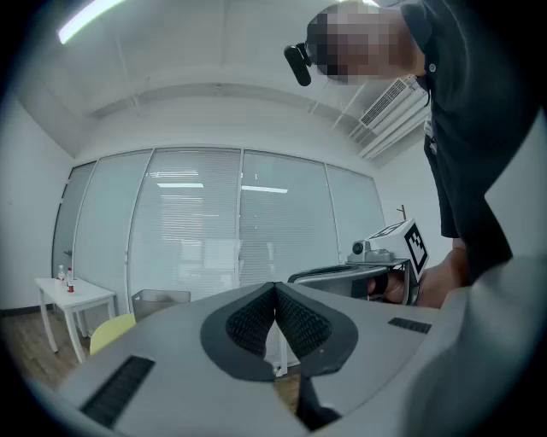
How far back from the lens is the spot at pixel (x=332, y=245) in meters? Format: JSON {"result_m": 1.34}
The spot at pixel (x=203, y=134) — depth in meters? Format: JSON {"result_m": 1.32}
Which is closest to the camera between the spot at pixel (x=191, y=155) and the spot at pixel (x=293, y=133)? Format: JSON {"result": "spot at pixel (x=191, y=155)"}
Estimate the distance that separates the spot at pixel (x=206, y=133) and the spot at pixel (x=203, y=134). Report lengths in meters. Format: JSON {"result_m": 0.03}
Are the camera and the spot at pixel (x=229, y=141) separated by more than 1.1 meters? Format: JSON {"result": true}
how far away is the spot at pixel (x=322, y=195) from the camera in this shot
Report lengths in meters. Format: JSON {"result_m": 1.48}
